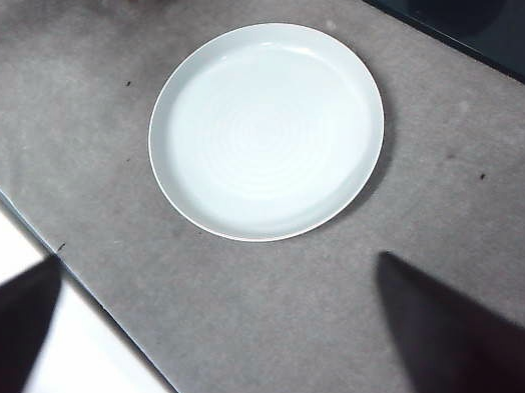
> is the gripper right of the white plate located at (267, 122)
No.
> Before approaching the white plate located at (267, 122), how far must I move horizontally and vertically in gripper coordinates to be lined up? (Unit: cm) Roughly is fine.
Right by 4 cm, down by 3 cm.
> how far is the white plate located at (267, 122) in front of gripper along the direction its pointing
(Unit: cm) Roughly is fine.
Around 25 cm.
